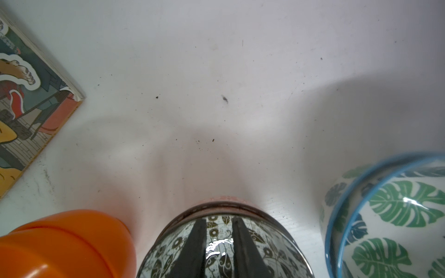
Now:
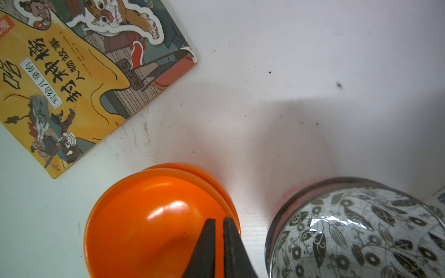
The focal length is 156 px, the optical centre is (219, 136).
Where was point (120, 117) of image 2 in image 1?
[14, 170]
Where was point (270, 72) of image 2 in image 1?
[157, 97]
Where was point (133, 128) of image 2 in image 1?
[34, 178]
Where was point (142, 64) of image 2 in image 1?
[24, 113]
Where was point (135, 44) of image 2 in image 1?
[12, 93]
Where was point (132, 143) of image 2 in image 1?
[37, 193]
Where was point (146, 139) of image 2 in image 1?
[49, 186]
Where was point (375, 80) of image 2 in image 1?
[257, 88]
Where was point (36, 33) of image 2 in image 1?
out of view
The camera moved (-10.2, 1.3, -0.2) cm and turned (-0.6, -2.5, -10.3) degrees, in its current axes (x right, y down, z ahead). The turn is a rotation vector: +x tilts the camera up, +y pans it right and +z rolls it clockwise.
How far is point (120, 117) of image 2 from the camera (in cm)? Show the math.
In image 1: (14, 170)
Lens distortion: small
Corrected for the turn = (14, 170) rotated by (0.6, 2.5, 10.3) degrees = (29, 132)
Parallax in x = 29 − 120 = -91 px
Pixels from centre = 29 − 219 = -190 px
Depth = (focal length × move right − pixels from centre × move ahead) ÷ parallax = (156 × (-10.2) − (-190) × (-0.2)) ÷ (-91) = (-1591.2 − 38) ÷ (-91) = -1629.2 ÷ (-91) = 17.9 cm
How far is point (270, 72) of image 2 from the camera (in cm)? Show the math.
In image 1: (157, 97)
Lens distortion: small
Corrected for the turn = (157, 97) rotated by (0.6, 2.5, 10.3) degrees = (173, 86)
Parallax in x = 173 − 270 = -97 px
Pixels from centre = 173 − 219 = -46 px
Depth = (focal length × move right − pixels from centre × move ahead) ÷ parallax = (156 × (-10.2) − (-46) × (-0.2)) ÷ (-97) = (-1591.2 − 9.2) ÷ (-97) = -1600.4 ÷ (-97) = 16.5 cm
